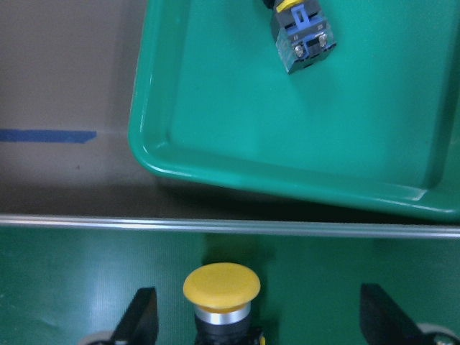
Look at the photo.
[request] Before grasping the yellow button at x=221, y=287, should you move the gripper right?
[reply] No.
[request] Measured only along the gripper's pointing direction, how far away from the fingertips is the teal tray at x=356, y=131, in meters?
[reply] Something like 0.099 m.
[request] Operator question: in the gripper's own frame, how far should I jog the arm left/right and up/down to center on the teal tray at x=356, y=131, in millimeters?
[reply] You'd move 81 mm right and 78 mm up.
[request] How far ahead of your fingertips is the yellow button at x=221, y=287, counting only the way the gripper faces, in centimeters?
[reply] Close to 2.0 cm.
